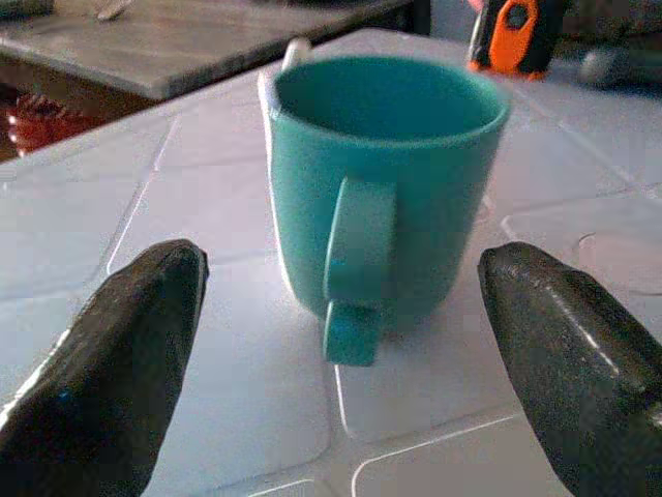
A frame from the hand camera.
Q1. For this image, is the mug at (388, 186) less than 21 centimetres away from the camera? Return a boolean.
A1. true

